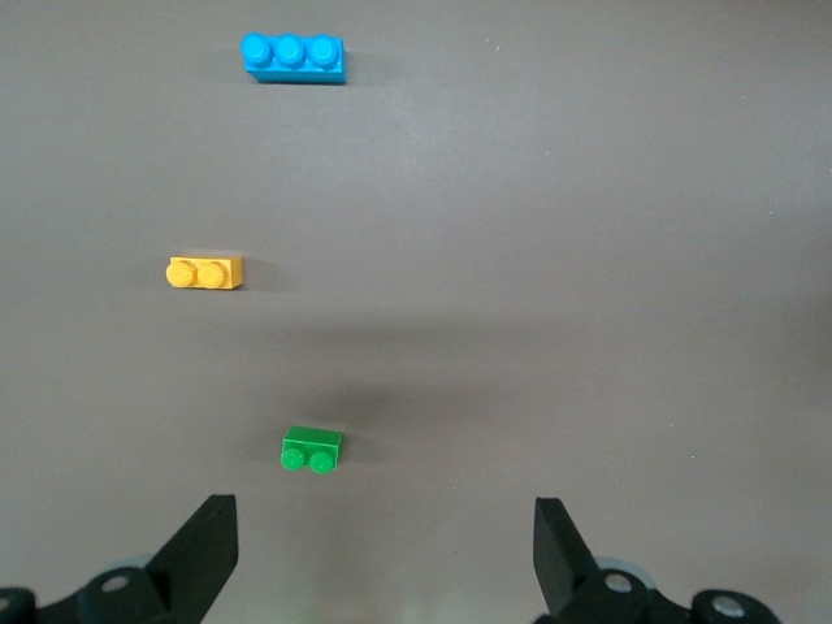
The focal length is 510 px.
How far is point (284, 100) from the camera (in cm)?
52.5
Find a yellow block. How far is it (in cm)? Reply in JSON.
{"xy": [206, 273], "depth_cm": 51.0}
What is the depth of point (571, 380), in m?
0.600
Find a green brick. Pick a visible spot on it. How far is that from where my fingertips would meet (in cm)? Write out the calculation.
Where the fingertips would meet: at (388, 508), depth ≈ 16.4 cm
Green brick: at (312, 449), depth ≈ 56.0 cm
Ahead = object depth - fingertip depth = 56.0 - 16.4 = 39.6 cm
Right of the fingertips ≈ -10.9 cm
Down from the fingertips ≈ 8.4 cm
Distance = √(ahead² + right² + down²) = √(39.6² + (-10.9)² + 8.4²) = 41.9 cm
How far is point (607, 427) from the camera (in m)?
0.614
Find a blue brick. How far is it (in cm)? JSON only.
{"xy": [294, 57], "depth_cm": 47.0}
